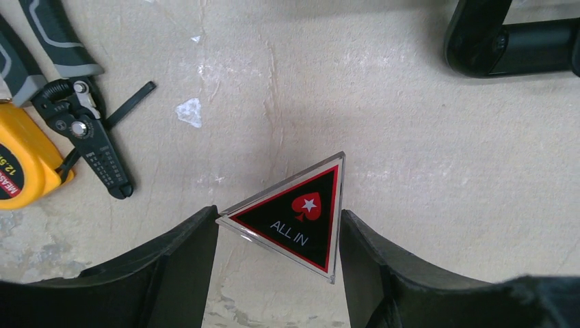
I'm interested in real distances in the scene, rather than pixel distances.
Any idea how far the spot at pixel column 498, row 225 is from the spot at pixel column 63, row 172? A rough figure will do.
280 mm

nearer the camera? the spot at pixel column 414, row 34 or the spot at pixel column 63, row 172
the spot at pixel column 414, row 34

In this picture, how far from the camera is the spot at pixel column 301, row 42? A rough figure will do.
162 mm

